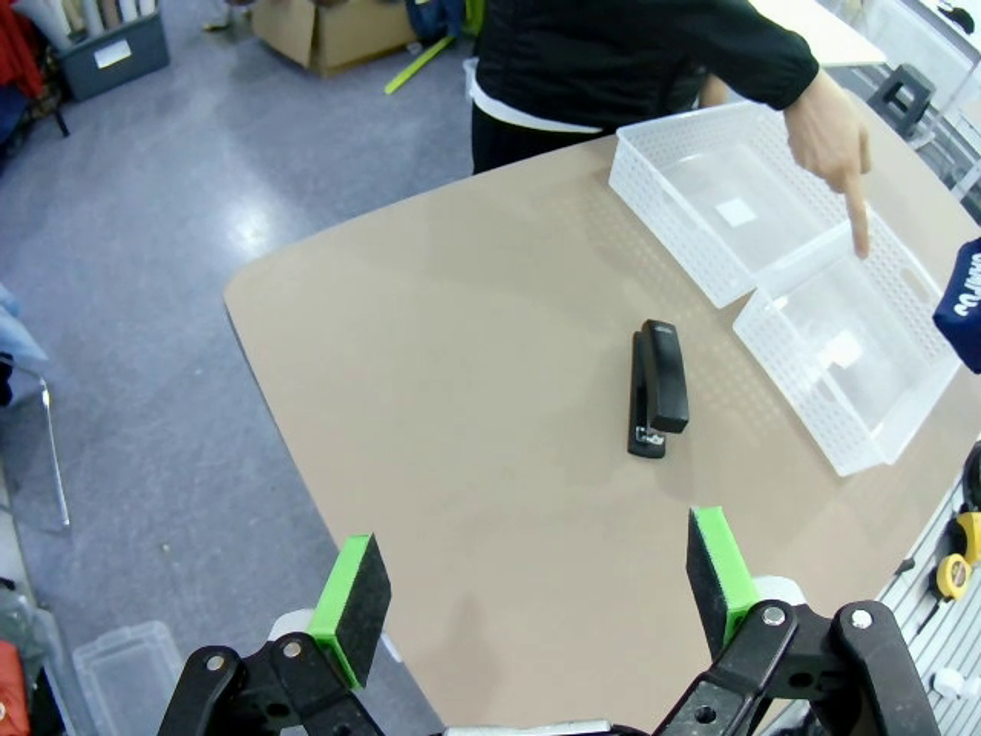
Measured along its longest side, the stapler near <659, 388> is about 0.118 m.
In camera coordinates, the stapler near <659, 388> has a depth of 0.426 m.
